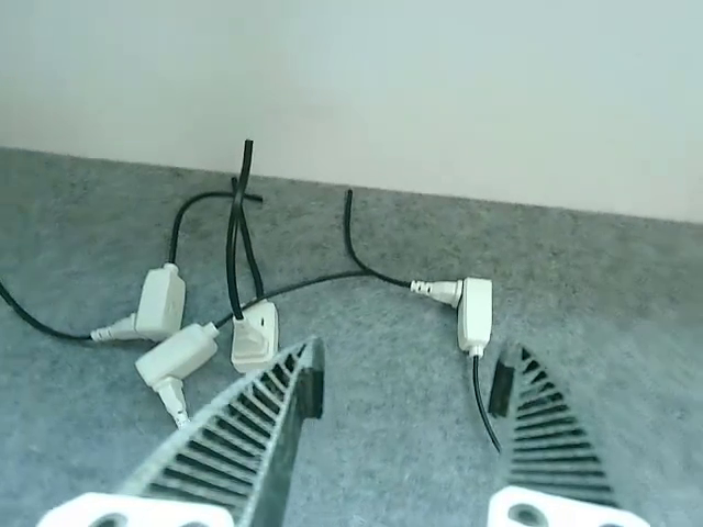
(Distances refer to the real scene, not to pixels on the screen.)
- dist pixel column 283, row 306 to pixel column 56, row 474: 7.4 in
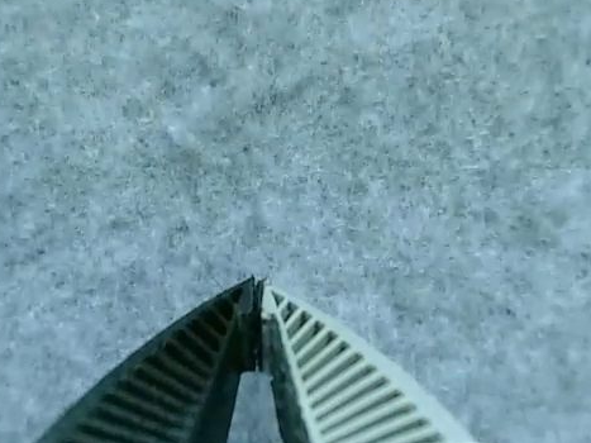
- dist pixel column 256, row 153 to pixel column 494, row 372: 2.8 in
